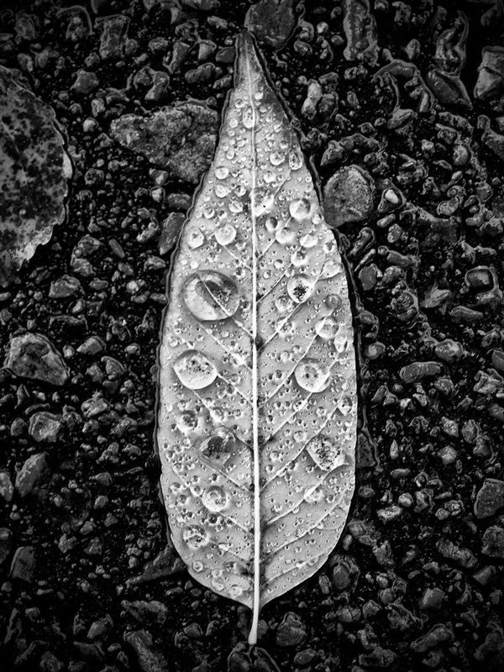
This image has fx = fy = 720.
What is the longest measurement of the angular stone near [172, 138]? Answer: My estimate is 1.5 centimetres.
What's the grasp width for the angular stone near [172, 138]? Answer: Best guess: 0.9 centimetres.
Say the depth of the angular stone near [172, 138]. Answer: It's about 10.3 centimetres away.
